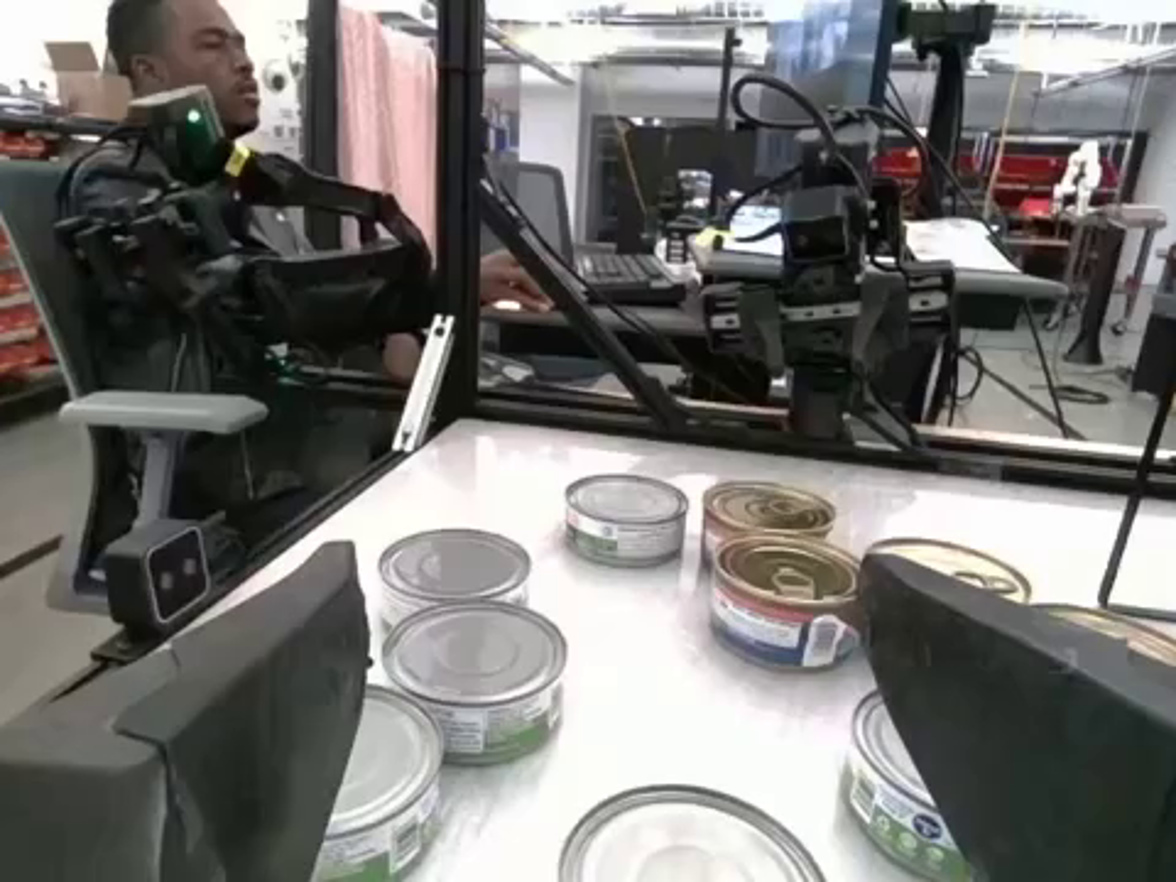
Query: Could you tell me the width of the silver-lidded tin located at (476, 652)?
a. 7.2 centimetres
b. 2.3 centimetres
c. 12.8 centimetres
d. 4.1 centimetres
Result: a
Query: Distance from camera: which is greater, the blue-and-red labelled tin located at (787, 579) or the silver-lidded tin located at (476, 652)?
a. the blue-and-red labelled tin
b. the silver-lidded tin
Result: a
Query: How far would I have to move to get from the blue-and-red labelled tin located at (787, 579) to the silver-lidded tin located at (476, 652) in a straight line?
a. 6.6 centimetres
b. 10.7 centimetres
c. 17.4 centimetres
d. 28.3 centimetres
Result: c
